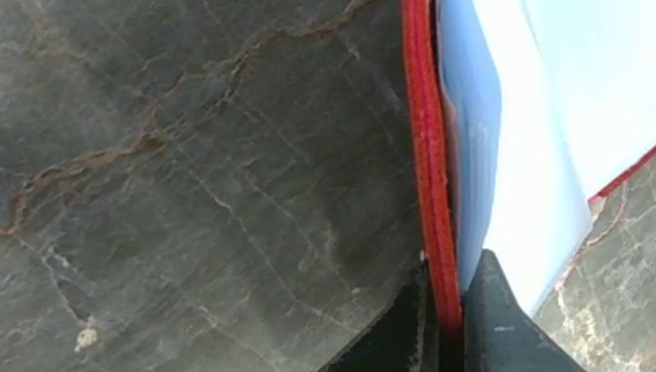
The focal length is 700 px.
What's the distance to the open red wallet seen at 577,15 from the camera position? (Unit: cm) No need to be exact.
Roughly 16 cm.
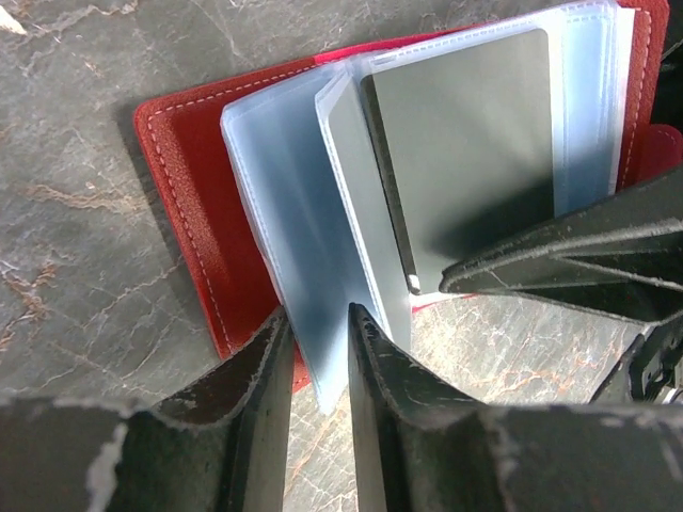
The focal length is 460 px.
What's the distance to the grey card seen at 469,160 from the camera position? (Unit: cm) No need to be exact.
Roughly 14 cm.
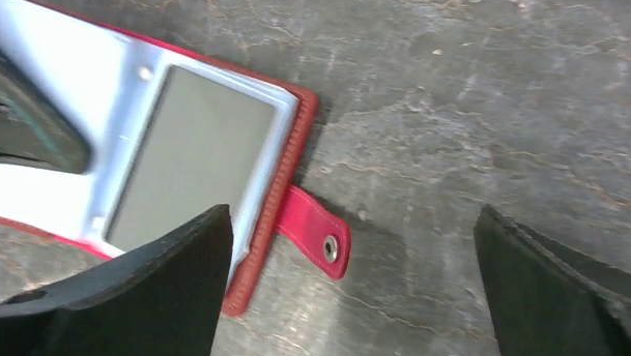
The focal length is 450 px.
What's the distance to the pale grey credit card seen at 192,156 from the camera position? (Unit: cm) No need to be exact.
Roughly 20 cm.
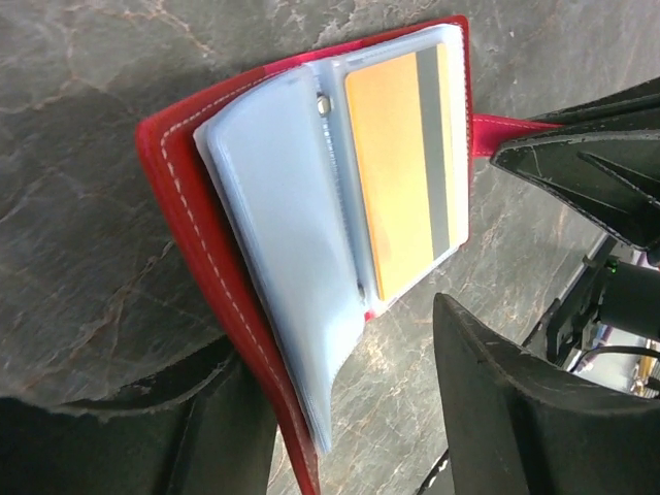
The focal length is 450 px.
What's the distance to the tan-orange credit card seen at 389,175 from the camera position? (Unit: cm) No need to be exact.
Roughly 16 cm.
